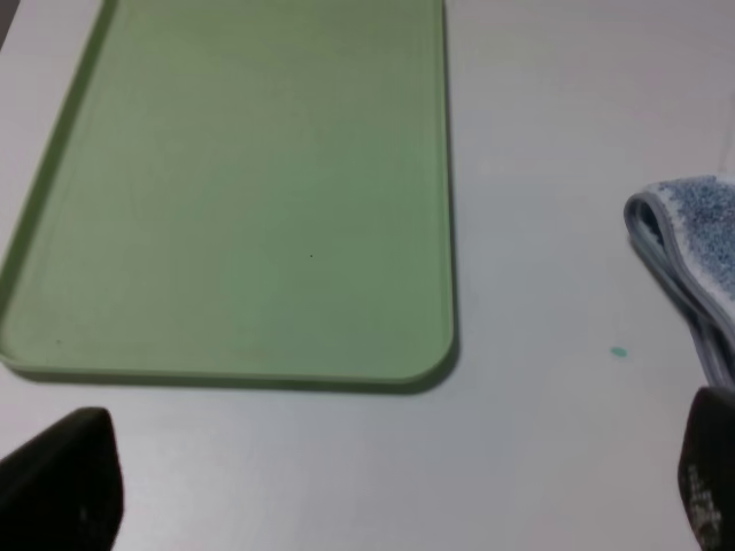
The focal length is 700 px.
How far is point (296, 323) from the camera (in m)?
0.409
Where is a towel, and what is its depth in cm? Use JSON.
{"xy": [680, 220], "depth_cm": 40.6}
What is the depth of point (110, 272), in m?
0.426
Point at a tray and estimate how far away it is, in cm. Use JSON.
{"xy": [236, 217], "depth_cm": 45.3}
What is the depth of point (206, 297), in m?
0.418
